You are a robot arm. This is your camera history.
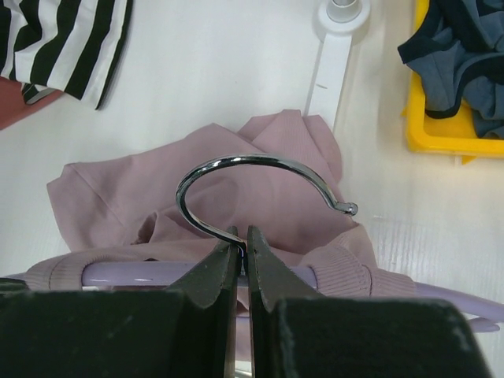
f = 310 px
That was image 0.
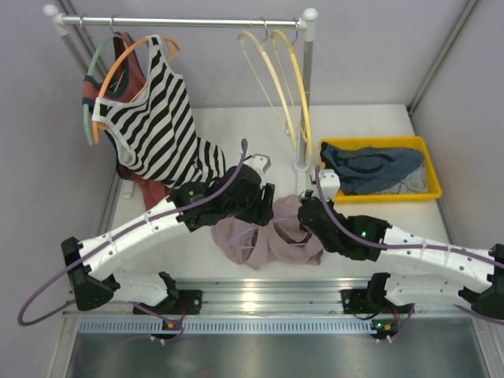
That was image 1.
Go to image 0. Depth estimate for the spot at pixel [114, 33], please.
40.3 cm.
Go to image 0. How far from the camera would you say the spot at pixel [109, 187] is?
35.6 cm.
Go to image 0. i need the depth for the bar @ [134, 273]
15.3 cm.
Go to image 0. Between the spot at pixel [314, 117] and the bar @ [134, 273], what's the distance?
23.4 cm.
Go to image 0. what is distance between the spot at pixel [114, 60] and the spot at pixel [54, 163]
15.5 cm.
